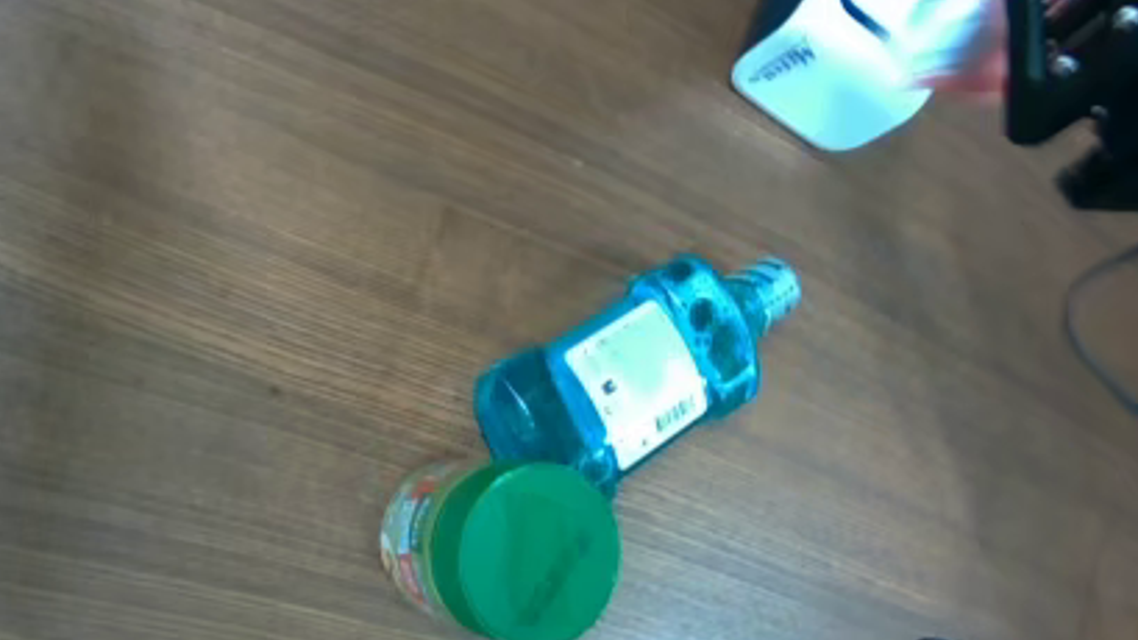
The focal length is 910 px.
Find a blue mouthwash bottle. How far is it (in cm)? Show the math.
Pixel: (596, 396)
Endpoints: (610, 308), (684, 429)
Span in the image = √((684 − 610)² + (429 − 308)²) = 142 px
Physical span ≈ 6.4 cm
Distance = focal length × physical span / span in the image = 910 × 6.4 / 142 = 41.0 cm
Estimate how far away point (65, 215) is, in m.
0.344
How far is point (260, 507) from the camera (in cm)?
36.3
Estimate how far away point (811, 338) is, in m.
0.485
